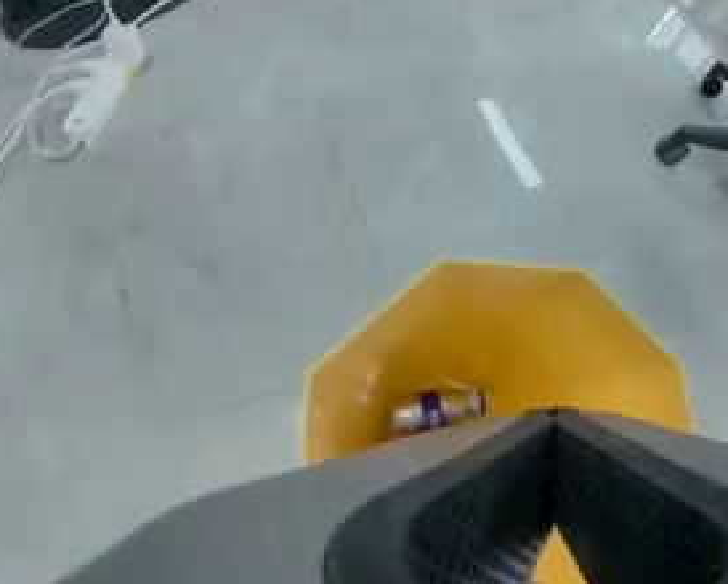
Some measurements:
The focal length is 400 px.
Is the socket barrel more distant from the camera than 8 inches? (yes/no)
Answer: I'd need a view that shows the socket barrel, and this one doesn't.
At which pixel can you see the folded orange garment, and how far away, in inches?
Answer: There isn't a folded orange garment in this view.
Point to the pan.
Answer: I can't spot any pan.
